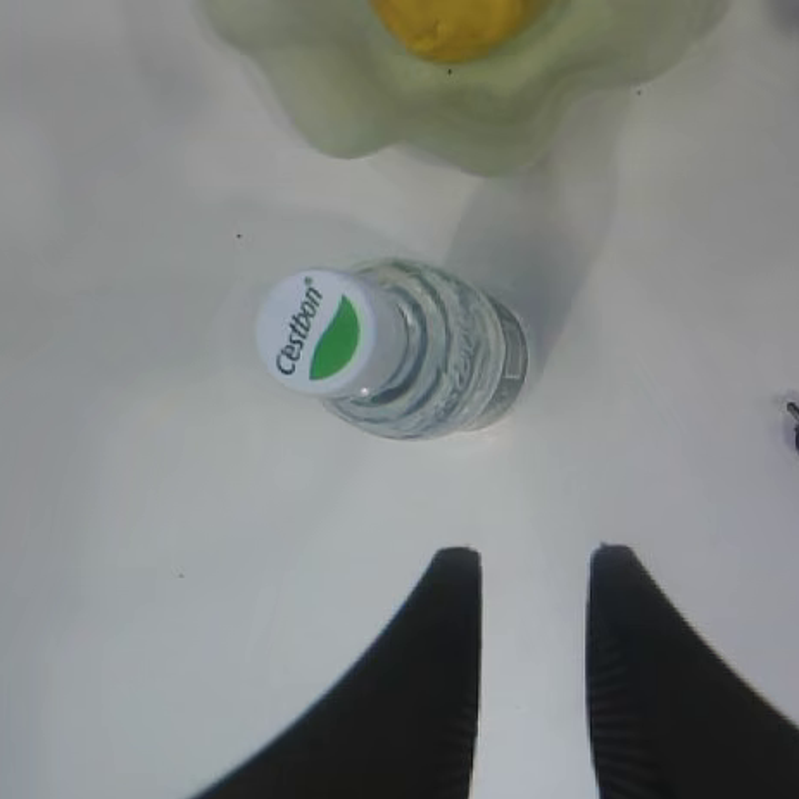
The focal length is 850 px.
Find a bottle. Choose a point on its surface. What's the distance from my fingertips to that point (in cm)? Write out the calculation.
Where the fingertips would meet: pixel (533, 609), depth ≈ 12.0 cm
Bottle: pixel (406, 352), depth ≈ 22.2 cm
Ahead = object depth - fingertip depth = 22.2 - 12.0 = 10.2 cm
Right of the fingertips ≈ -3.1 cm
Down from the fingertips ≈ -4.0 cm
Straight-line distance = sqrt(ahead^2 + right^2 + down^2) = sqrt(10.2^2 + (-3.1)^2 + (-4.0)^2) = 11.4 cm
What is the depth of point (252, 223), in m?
0.401
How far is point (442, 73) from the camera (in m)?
0.379
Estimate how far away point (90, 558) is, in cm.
41.4
